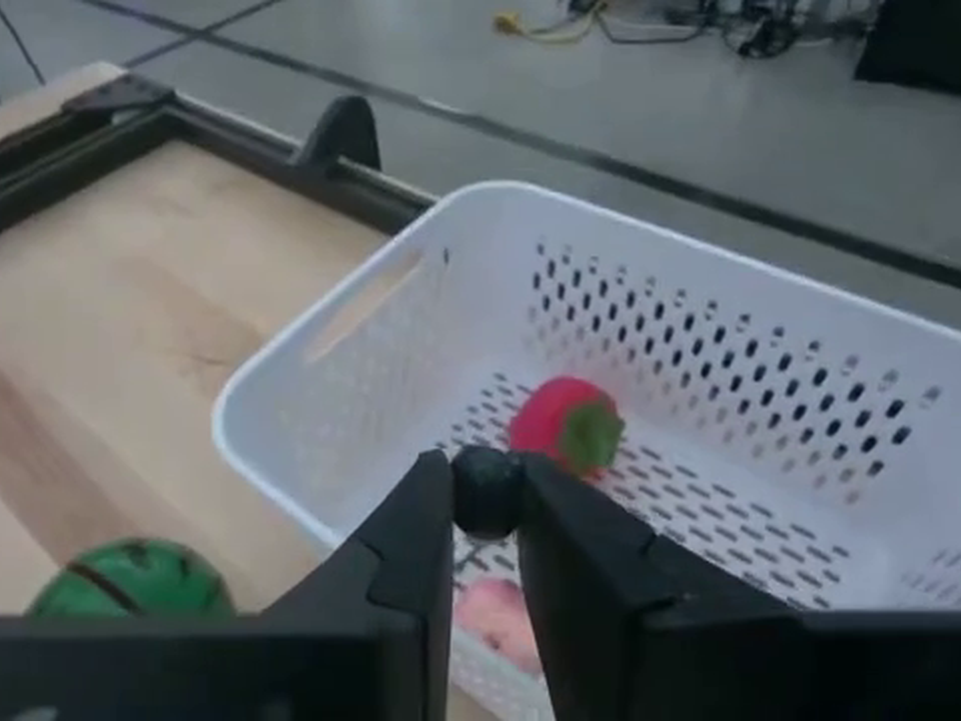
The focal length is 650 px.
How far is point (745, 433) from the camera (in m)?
0.248
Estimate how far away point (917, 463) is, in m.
0.207
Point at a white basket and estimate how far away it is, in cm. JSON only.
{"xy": [839, 457], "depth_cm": 22.9}
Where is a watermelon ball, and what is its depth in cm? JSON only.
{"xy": [141, 577], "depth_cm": 18.0}
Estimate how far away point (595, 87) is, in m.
2.140
